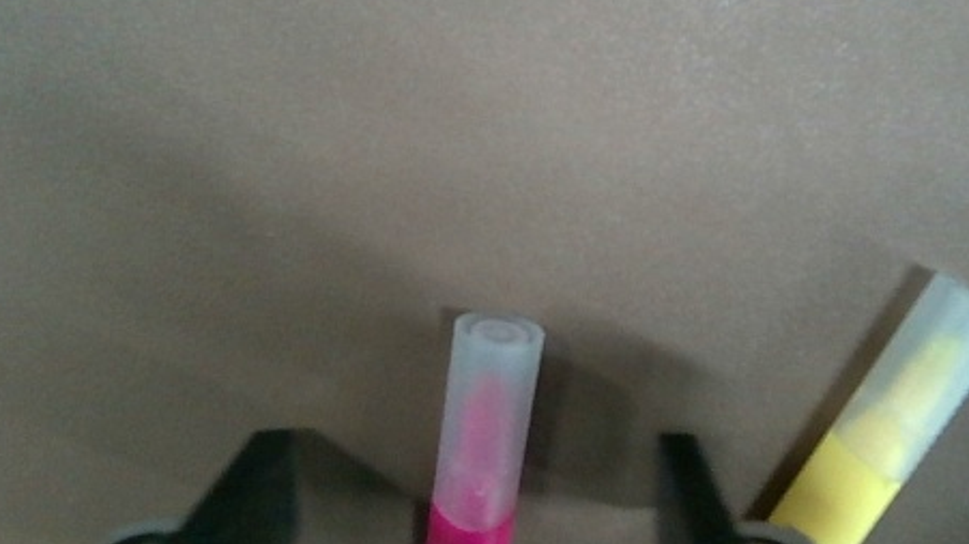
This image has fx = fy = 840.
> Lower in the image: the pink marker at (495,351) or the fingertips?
the fingertips
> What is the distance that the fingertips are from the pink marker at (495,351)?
~42 millimetres
